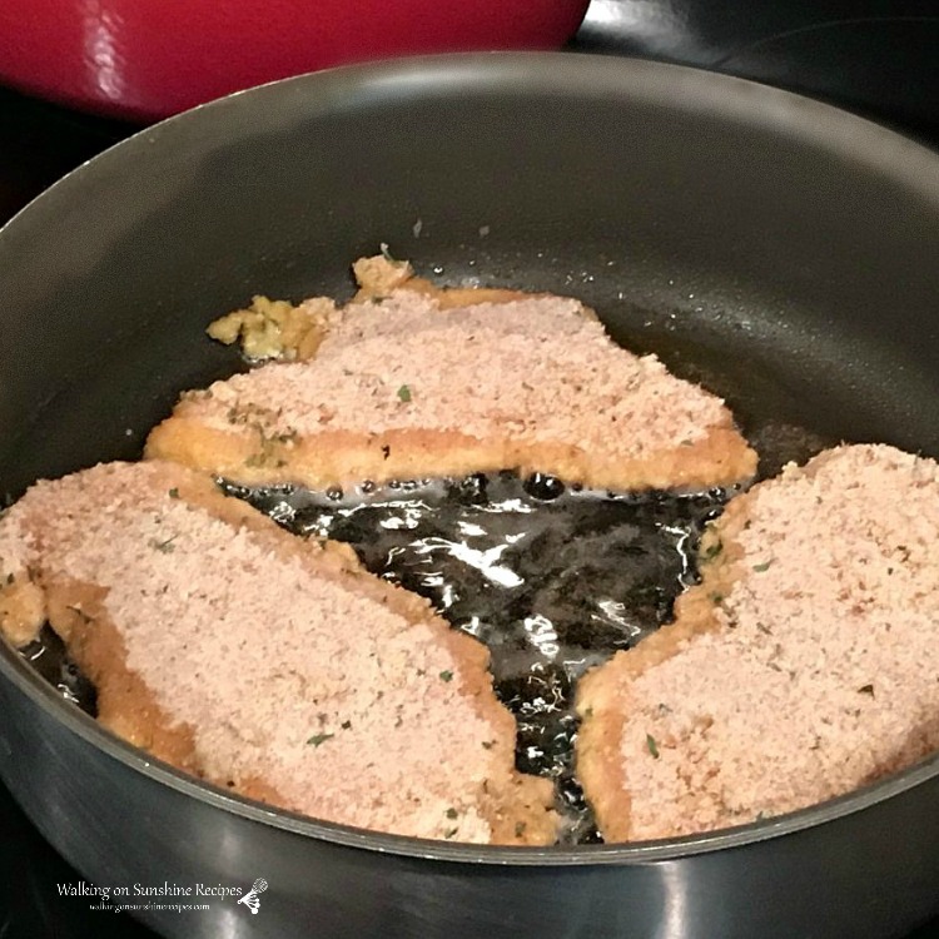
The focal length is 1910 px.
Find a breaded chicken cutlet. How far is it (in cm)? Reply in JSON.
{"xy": [447, 398], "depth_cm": 47.7}
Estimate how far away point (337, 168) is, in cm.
48.9
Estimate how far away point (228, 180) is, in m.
0.475
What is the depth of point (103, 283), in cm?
46.3
